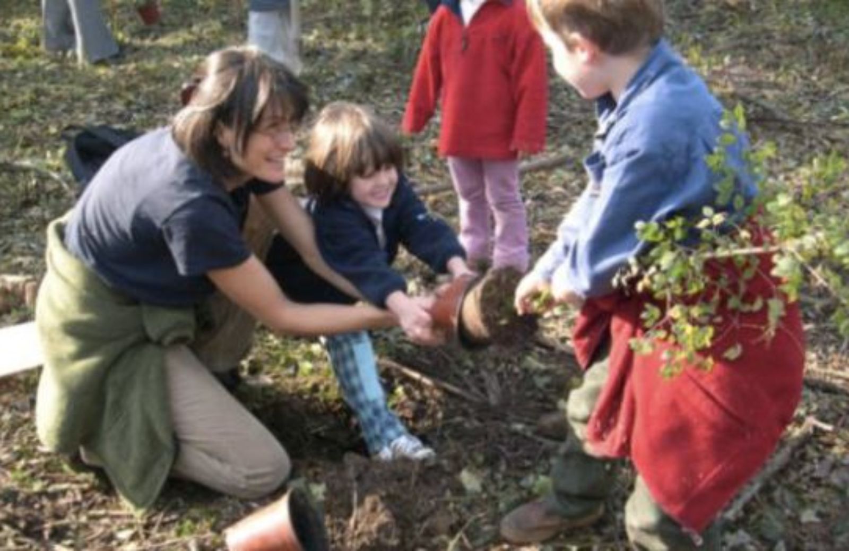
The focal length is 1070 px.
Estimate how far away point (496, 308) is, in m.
2.936
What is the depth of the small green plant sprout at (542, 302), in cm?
272.1
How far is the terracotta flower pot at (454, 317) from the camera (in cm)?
307.8
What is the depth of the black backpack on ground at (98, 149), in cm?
383.8
